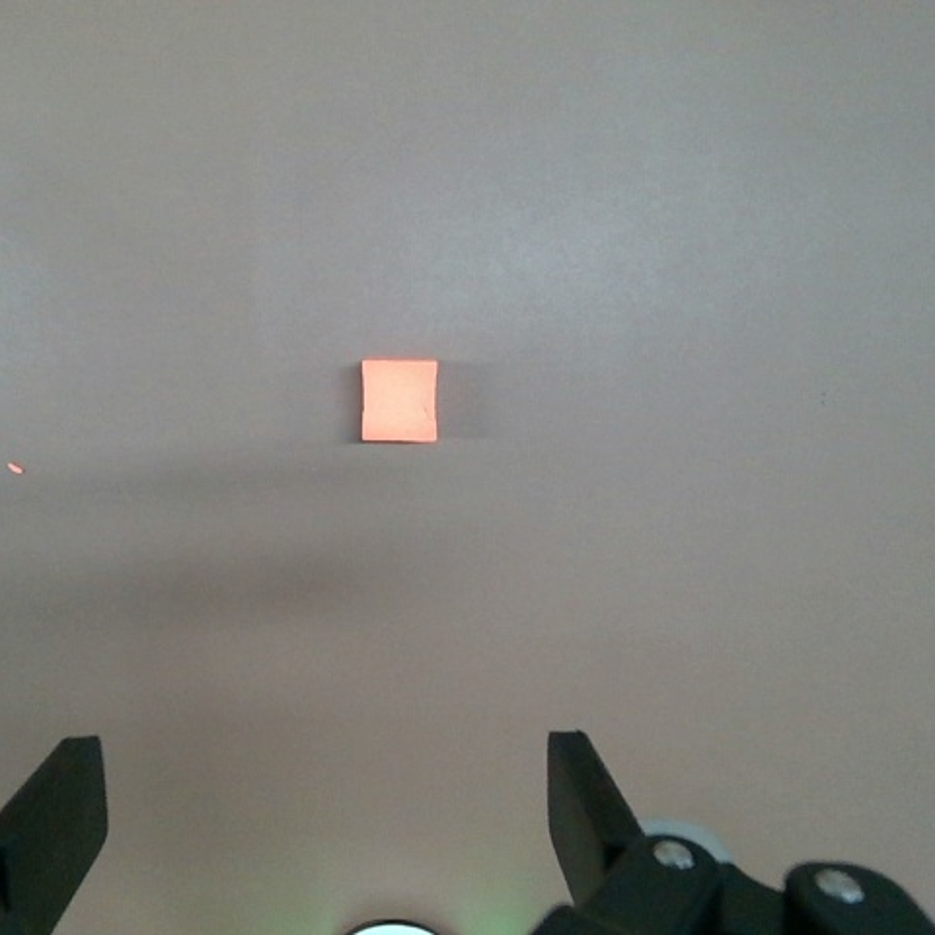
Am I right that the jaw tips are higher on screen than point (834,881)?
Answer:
Yes.
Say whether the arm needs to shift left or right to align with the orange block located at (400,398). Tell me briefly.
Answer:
My answer: right.
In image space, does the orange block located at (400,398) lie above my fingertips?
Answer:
Yes.
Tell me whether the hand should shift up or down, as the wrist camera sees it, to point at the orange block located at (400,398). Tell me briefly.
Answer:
Up from the camera's view.
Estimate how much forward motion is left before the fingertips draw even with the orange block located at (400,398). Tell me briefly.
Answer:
I'd say 44.3 cm.
